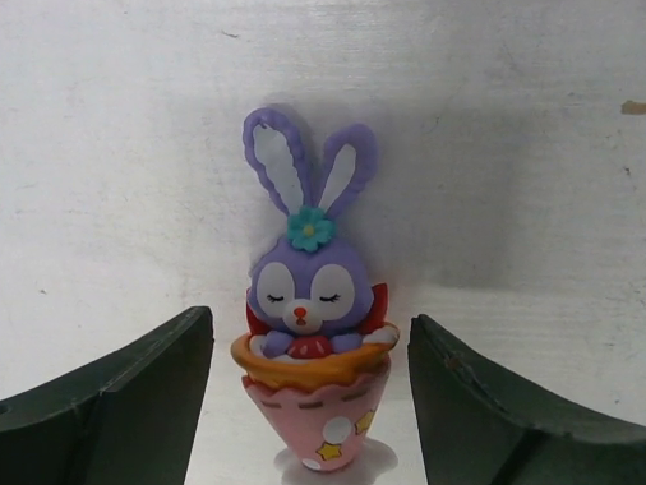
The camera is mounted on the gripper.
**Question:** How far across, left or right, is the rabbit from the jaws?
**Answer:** right by 1 millimeter

